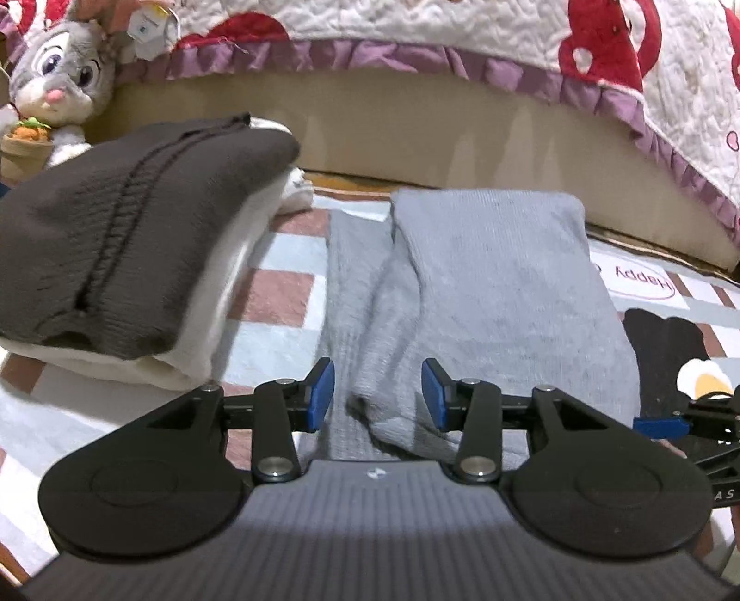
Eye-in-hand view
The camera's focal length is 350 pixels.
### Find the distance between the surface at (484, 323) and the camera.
The camera is separated from the surface at (484, 323) by 9.3 in.

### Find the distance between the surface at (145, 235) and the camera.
The camera is separated from the surface at (145, 235) by 6.8 in.

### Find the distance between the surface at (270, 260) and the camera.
The camera is separated from the surface at (270, 260) by 13.5 in.

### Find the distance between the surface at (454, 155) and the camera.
The camera is separated from the surface at (454, 155) by 18.2 in.

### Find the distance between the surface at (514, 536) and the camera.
The camera is separated from the surface at (514, 536) by 1.7 in.

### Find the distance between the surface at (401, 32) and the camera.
The camera is separated from the surface at (401, 32) by 13.2 in.

